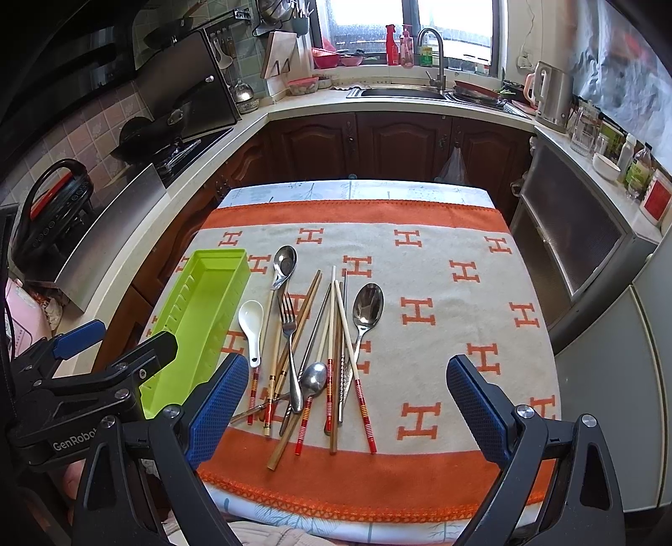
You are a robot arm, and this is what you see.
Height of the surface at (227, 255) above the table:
3.4 cm
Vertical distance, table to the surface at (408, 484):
0.0 cm
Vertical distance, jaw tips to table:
18.3 cm
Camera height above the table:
30.8 cm
